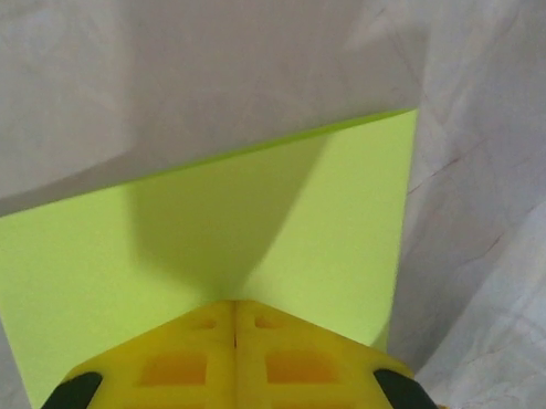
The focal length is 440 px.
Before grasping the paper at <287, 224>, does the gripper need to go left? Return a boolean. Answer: false
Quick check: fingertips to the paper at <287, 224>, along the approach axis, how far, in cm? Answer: Close to 1.4 cm.
